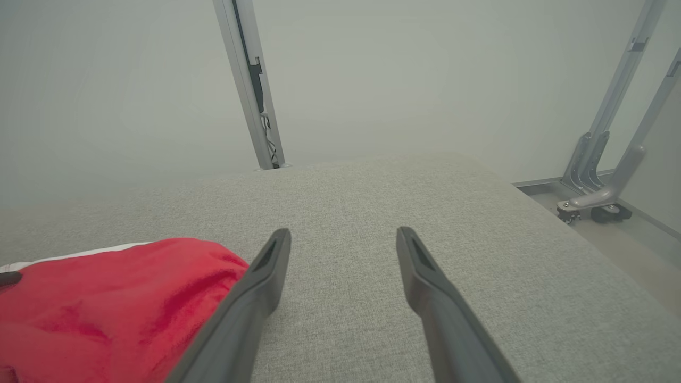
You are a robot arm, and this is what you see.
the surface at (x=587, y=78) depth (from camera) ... 0.702 meters.
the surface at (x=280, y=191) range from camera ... 0.357 meters.
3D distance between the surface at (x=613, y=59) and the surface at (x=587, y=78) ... 0.080 meters.
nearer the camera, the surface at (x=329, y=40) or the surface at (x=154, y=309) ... The surface at (x=154, y=309).
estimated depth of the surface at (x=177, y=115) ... 0.611 meters.
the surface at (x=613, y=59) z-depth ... 0.677 meters.
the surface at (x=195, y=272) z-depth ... 0.158 meters.
